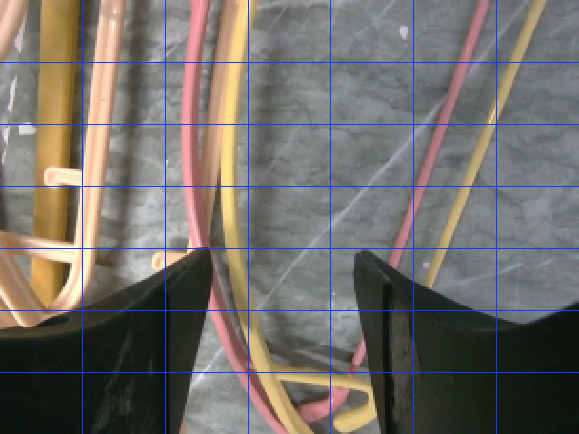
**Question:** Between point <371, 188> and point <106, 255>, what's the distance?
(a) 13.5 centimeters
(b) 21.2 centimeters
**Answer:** a

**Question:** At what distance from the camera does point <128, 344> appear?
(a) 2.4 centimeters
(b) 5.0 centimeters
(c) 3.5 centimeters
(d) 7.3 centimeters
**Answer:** d

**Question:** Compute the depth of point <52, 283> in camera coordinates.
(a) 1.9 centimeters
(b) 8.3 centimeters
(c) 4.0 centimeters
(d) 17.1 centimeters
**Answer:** d

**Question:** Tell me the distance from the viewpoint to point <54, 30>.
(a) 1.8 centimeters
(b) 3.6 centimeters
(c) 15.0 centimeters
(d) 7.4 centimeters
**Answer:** c

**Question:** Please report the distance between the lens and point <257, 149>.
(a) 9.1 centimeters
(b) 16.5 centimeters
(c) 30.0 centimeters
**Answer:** b

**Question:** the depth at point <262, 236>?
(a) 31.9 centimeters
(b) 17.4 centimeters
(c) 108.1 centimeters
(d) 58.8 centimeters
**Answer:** b

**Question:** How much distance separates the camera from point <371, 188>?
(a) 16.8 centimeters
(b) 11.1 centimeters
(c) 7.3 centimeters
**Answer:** a

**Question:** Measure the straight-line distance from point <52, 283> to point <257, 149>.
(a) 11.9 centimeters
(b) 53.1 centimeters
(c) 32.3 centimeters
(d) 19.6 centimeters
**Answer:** a

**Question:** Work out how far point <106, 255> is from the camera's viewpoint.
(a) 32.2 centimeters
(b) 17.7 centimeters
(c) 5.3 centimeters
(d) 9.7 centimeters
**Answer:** b

